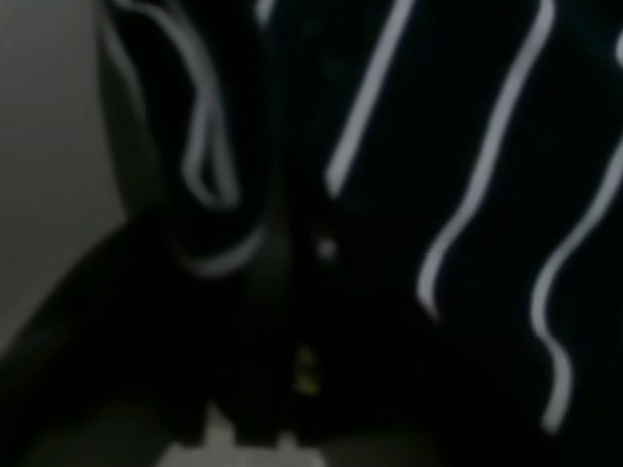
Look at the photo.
the spot at pixel (40,94) distance from lens: 125 millimeters.
the spot at pixel (97,100) camera range: 128 millimeters.
the spot at pixel (93,46) depth (from camera): 127 millimeters.
distance camera to the spot at pixel (473,143): 149 millimeters.
the spot at pixel (19,281) depth from viewpoint: 126 millimeters.
the spot at pixel (40,198) camera distance: 127 millimeters.
